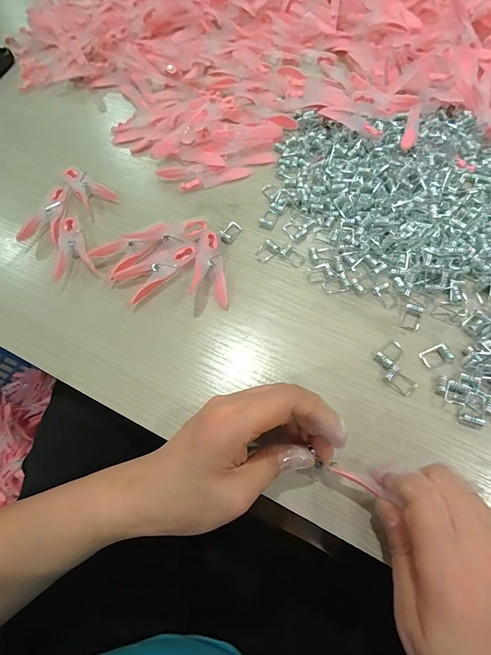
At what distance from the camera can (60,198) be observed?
37.0 centimetres

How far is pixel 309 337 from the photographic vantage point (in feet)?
0.922

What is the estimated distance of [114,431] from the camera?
330mm

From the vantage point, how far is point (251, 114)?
1.332ft

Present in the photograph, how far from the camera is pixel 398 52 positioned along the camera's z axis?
16.82 inches

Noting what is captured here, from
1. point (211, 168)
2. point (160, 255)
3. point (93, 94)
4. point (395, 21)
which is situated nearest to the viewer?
point (160, 255)

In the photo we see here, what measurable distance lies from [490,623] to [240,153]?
41.2 centimetres

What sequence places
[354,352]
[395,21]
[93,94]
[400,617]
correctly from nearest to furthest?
[400,617] < [354,352] < [395,21] < [93,94]

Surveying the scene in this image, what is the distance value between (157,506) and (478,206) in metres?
0.368

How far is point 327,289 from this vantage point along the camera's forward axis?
30.1cm

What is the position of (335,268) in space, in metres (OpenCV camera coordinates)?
(0.082, -0.054, 0.306)

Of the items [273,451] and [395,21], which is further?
[395,21]

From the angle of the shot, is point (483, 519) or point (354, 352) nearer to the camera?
point (483, 519)

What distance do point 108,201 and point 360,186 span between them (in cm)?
26.6

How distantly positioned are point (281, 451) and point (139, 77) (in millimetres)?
509

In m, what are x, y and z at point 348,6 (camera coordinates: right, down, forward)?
(0.143, -0.446, 0.470)

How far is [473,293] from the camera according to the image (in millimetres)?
286

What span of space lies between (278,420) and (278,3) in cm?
62.4

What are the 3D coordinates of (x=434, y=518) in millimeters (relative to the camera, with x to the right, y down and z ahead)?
(92, 93, 165)

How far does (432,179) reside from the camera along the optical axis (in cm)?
33.1

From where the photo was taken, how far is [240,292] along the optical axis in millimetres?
304

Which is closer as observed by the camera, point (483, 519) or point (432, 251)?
point (483, 519)

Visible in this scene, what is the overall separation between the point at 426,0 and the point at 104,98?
444 mm
